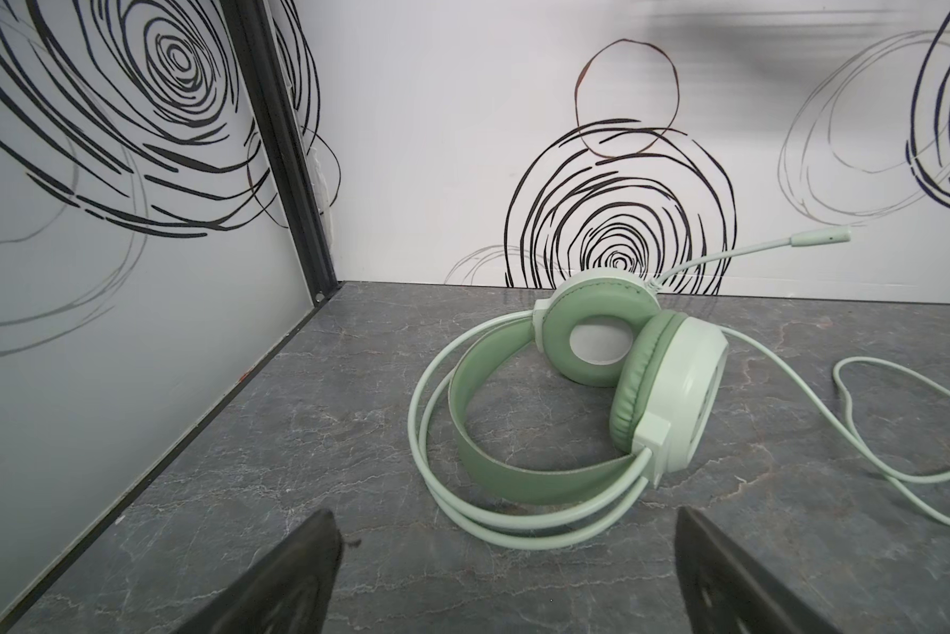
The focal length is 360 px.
The off-center distance of the green headset from the gripper centerline is 81 millimetres to the right.
Projected onto the approach axis, the distance from the fingertips to the green headset comes to 196 millimetres.
